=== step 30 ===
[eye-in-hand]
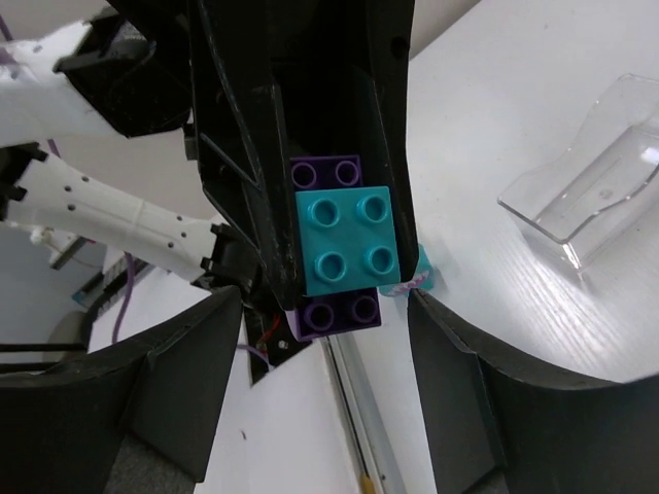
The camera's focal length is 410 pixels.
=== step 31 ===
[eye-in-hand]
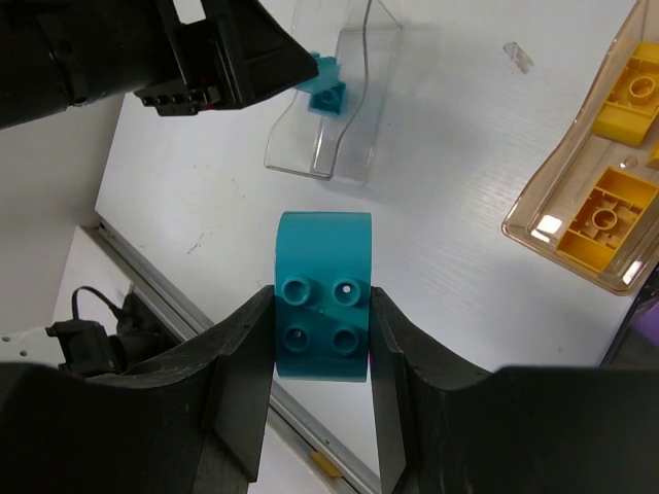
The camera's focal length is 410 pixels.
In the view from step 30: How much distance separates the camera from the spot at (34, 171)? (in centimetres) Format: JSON {"result_cm": 38.3}
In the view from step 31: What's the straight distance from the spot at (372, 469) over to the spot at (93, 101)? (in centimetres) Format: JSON {"result_cm": 37.4}
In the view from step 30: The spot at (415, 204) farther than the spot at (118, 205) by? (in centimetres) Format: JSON {"result_cm": 9.7}
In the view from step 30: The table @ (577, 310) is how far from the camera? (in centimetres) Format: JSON {"result_cm": 35.4}
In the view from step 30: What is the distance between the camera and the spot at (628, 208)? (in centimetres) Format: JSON {"result_cm": 36.7}
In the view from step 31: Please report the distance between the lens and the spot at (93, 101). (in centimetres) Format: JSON {"result_cm": 21.5}
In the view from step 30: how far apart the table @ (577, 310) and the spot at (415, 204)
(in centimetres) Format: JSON {"result_cm": 23.2}
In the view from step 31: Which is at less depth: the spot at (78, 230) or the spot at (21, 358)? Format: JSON {"result": "spot at (21, 358)"}
